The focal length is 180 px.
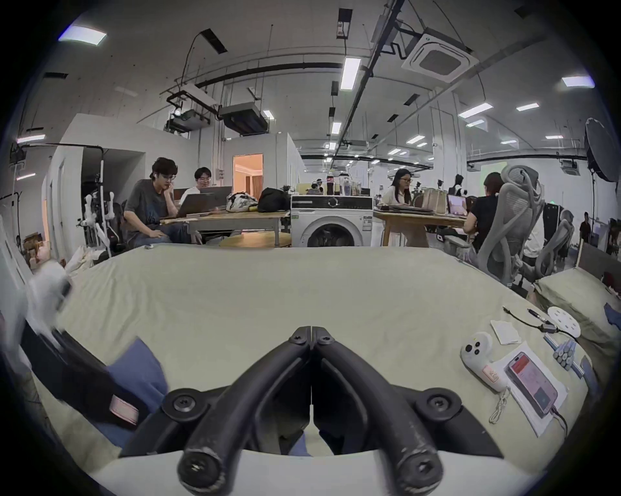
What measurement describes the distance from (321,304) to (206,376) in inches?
12.05

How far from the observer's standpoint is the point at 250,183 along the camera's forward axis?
633.9 centimetres

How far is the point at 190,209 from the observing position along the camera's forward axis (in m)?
1.120

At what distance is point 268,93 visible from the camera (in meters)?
4.984

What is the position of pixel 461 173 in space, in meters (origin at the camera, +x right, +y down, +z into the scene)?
(4.996, -2.482, 4.420)

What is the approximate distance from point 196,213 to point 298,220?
771 mm

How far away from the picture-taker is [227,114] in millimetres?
3887

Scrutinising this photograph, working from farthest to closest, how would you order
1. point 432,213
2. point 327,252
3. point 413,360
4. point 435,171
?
point 435,171 → point 432,213 → point 327,252 → point 413,360

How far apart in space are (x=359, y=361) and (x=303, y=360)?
2.8 cm

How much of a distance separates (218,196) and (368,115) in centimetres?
844.3

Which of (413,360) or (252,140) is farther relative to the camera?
(252,140)

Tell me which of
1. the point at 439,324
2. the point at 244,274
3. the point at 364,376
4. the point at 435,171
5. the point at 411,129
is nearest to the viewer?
the point at 364,376

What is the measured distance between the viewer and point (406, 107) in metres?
5.574

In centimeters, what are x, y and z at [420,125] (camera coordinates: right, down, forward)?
(430.5, -479.3, 526.3)

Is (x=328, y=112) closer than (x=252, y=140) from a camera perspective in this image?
No

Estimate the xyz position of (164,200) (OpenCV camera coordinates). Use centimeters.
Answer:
(-124.9, -40.8, 121.7)

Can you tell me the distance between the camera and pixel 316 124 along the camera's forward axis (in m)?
6.972

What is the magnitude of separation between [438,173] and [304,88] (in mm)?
5530

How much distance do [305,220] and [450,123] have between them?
684.2 centimetres

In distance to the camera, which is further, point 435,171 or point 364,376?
point 435,171

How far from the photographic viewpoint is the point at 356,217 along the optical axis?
1.250 meters

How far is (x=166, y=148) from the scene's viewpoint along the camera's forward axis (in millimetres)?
3625

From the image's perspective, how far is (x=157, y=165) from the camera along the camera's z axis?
3.474 feet
